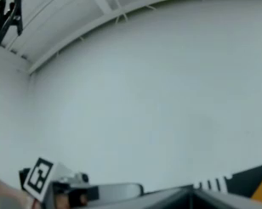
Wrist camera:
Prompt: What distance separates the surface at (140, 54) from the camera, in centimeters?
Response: 140.8 cm or so.

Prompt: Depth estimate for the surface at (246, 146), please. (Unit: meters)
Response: I'd say 0.664 m.

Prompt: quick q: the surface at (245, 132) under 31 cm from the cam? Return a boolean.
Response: False

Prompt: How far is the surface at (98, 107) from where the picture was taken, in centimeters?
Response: Looks like 146.8 cm.

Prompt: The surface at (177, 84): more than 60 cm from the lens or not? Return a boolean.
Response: True

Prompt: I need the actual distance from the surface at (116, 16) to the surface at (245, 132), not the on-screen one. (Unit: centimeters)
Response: About 201.7 cm apart.

